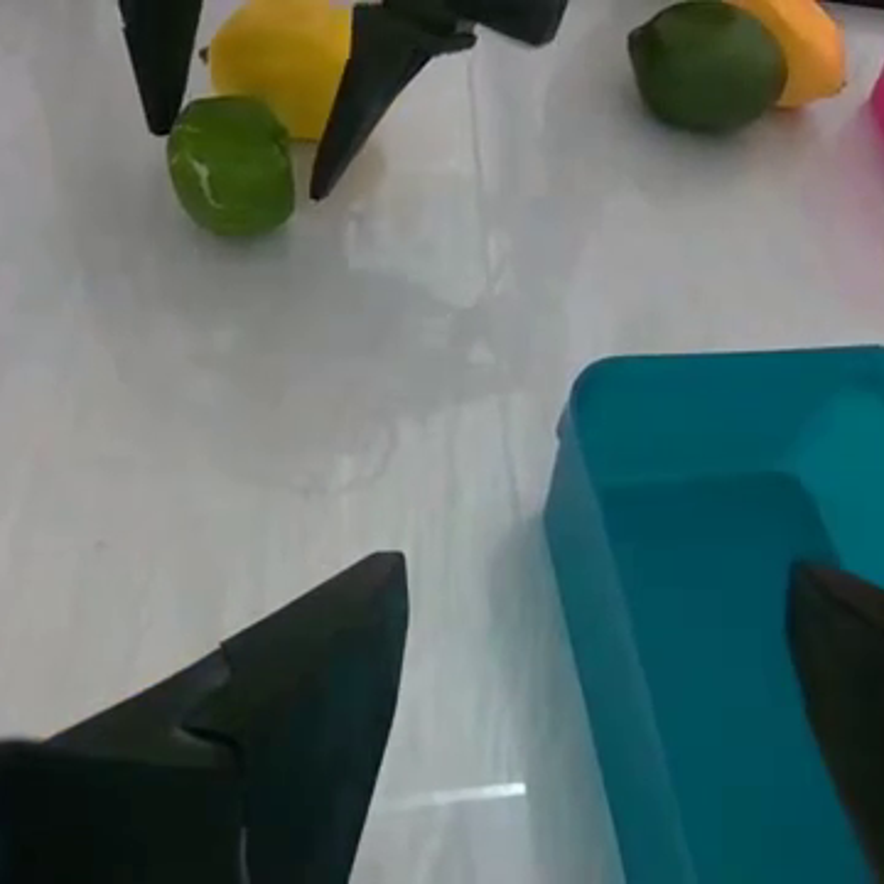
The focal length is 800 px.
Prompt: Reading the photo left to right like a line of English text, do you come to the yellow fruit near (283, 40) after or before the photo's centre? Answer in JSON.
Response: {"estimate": "before"}

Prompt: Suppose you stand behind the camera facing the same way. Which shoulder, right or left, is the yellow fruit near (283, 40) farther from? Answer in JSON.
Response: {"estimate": "right"}

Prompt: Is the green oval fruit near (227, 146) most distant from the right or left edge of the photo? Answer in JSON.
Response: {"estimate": "right"}

